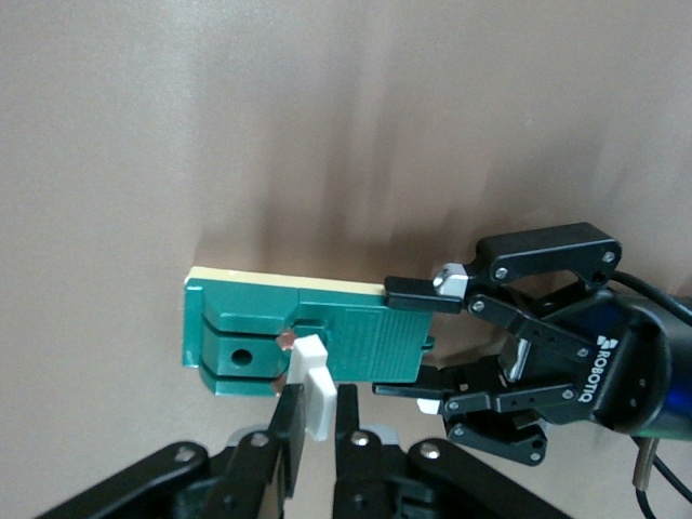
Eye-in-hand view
1. what depth is the spot at (130, 344) at
about 8.7 inches
2. What is the Euclidean distance between the spot at (670, 421) and the spot at (130, 344)?
about 10.6 inches
3. Is the camera more than 4.1 inches away from the spot at (670, 421)? Write 1 for yes and 0 for no.
1
4. What's the depth of the spot at (131, 224) in this frame?
about 7.8 inches
5. How much distance separates the camera from the spot at (347, 239)?
about 8.5 inches
